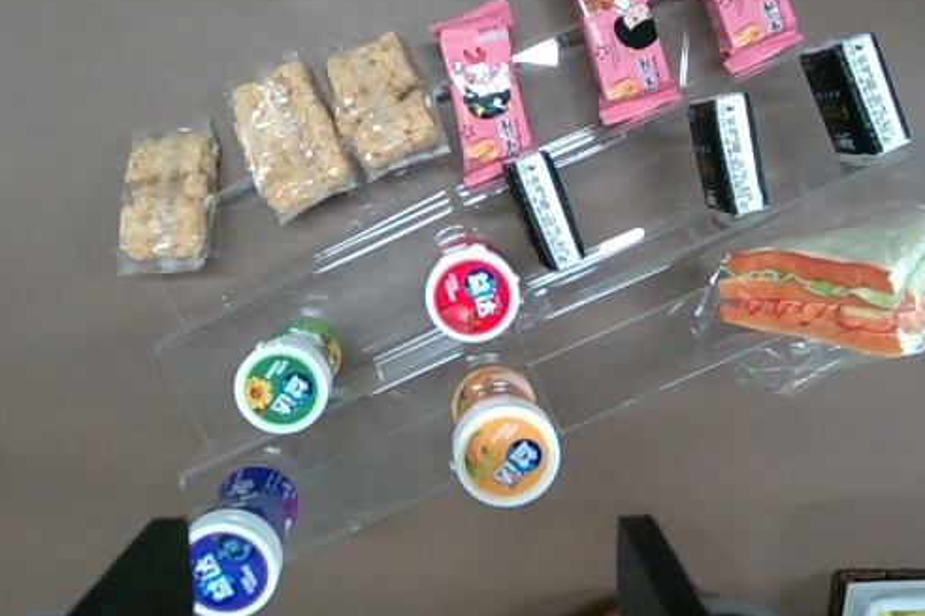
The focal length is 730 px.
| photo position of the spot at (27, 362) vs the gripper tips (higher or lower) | higher |
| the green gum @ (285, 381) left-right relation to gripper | left |
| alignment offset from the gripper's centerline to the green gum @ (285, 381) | left: 9 centimeters, then down: 4 centimeters |
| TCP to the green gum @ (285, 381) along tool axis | 27 centimeters |
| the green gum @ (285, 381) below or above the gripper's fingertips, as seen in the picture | above |
